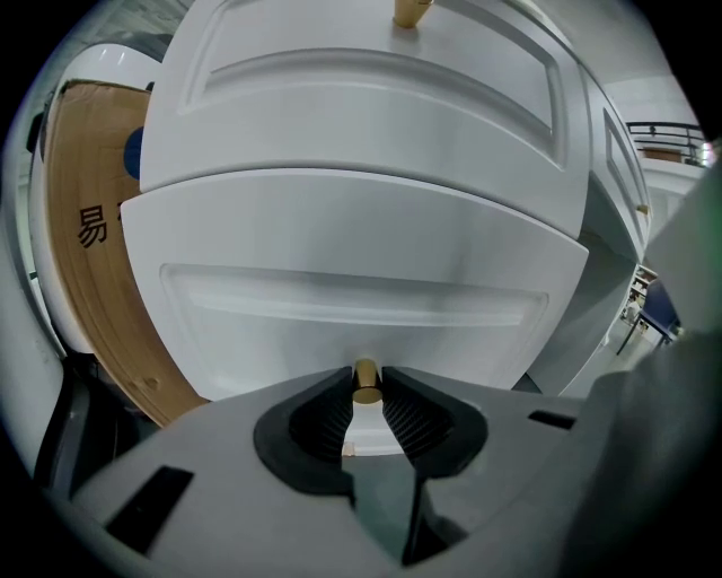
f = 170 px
Can you see whether the drawer at <350, 304> or point <270, 155> is farther from the camera?
Answer:
drawer at <350, 304>
How much more remote from the camera is point <292, 314> than point <269, 204> (centimetres)?
Answer:
3.6
depth from camera for point <415, 286>
(in centimetres)
Answer:
11.2
